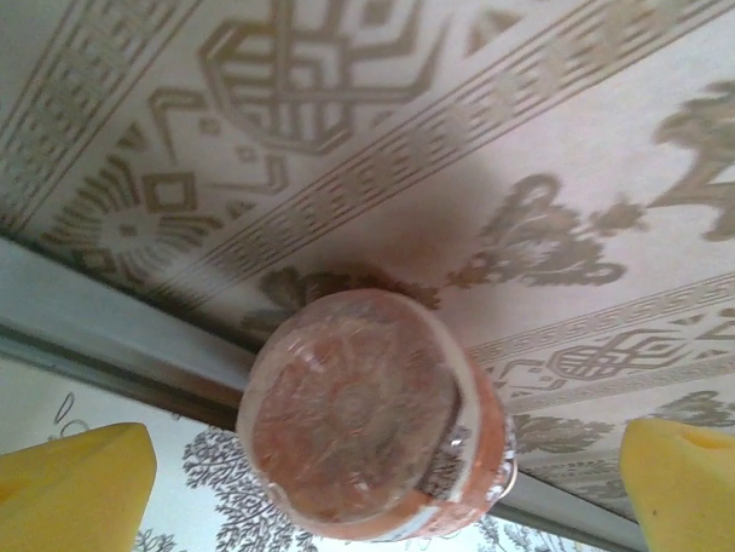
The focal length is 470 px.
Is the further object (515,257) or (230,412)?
(230,412)

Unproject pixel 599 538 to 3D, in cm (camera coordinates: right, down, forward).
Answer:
(16.3, 18.5, 32.8)

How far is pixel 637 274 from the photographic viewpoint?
12.3 centimetres

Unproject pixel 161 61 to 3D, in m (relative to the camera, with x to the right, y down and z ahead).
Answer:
(-0.037, -0.039, 0.084)

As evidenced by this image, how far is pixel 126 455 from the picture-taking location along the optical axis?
87mm

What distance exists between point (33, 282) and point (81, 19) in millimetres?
73

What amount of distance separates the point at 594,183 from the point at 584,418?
0.501 ft

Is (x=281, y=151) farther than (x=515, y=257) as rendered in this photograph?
No

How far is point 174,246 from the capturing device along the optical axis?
131 mm

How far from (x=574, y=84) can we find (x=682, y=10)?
0.02m

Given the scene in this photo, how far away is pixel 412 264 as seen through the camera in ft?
0.42

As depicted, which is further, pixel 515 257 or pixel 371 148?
pixel 515 257

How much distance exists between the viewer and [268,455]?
113 millimetres

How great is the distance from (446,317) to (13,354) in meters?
0.11

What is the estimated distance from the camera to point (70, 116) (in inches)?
3.81

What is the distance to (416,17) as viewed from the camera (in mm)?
74

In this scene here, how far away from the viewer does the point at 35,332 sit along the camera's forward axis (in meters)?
0.12

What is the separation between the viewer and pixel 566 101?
0.08m

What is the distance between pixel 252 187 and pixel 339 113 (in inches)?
1.19

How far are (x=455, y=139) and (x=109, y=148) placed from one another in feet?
0.24

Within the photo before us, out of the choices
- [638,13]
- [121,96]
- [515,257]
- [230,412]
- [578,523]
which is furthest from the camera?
[578,523]

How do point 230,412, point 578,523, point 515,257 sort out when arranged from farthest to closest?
point 578,523, point 230,412, point 515,257

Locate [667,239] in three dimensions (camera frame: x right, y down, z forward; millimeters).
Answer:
(72, -9, 110)
